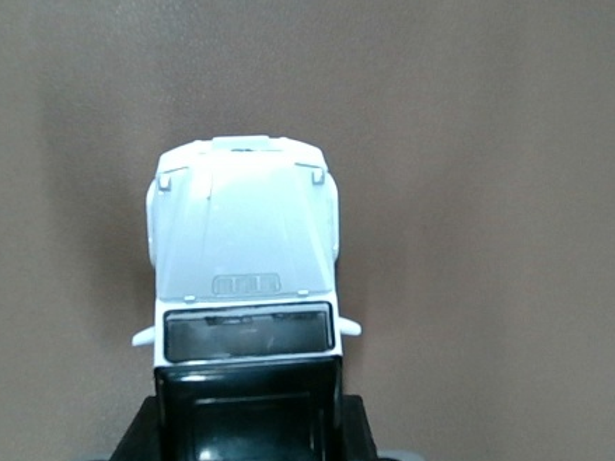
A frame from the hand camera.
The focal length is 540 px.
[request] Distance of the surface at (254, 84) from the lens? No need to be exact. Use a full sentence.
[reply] Along the camera's viewing axis, the surface at (254, 84) is 16cm out.
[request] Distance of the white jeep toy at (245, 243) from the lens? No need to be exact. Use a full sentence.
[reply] Along the camera's viewing axis, the white jeep toy at (245, 243) is 14cm out.
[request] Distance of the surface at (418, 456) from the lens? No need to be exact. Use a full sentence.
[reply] Along the camera's viewing axis, the surface at (418, 456) is 18cm out.
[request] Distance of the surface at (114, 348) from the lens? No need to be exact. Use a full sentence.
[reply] Along the camera's viewing axis, the surface at (114, 348) is 17cm out.
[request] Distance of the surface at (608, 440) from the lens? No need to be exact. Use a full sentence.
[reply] Along the camera's viewing axis, the surface at (608, 440) is 19cm out.
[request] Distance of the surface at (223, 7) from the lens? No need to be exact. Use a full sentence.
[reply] Along the camera's viewing axis, the surface at (223, 7) is 16cm out.
